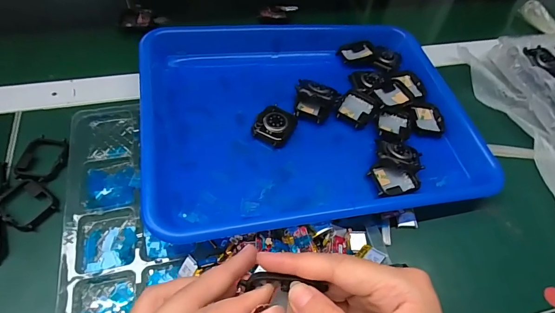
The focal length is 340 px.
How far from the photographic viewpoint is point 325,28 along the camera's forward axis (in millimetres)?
431

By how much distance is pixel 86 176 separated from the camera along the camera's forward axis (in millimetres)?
314

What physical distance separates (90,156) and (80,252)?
3.56 inches

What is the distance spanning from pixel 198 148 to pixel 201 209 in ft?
0.203

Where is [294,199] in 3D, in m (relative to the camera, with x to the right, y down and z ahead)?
(0.015, 0.038, 0.304)

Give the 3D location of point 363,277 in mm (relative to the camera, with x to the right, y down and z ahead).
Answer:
(44, 61, 175)

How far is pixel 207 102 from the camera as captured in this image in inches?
13.69

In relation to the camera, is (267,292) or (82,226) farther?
(82,226)

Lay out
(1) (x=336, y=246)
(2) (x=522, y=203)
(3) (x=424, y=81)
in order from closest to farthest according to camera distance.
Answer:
(1) (x=336, y=246) → (2) (x=522, y=203) → (3) (x=424, y=81)

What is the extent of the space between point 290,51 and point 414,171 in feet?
0.677

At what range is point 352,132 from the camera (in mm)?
350

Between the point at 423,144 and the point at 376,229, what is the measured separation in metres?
0.111

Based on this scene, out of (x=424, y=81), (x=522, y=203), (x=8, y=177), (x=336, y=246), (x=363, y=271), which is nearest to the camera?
(x=363, y=271)

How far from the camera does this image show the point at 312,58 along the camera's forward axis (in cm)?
42.5

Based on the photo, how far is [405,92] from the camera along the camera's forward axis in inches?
15.12

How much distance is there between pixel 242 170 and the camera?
0.314m

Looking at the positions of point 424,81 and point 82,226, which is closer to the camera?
point 82,226

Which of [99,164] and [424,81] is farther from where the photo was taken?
[424,81]

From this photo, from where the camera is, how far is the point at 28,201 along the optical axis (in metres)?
0.303

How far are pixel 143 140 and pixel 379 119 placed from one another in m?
0.235

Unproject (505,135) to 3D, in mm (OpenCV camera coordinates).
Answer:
(262, -24, 395)

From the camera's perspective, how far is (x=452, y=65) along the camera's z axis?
43.6 centimetres

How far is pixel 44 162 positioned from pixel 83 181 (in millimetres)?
48
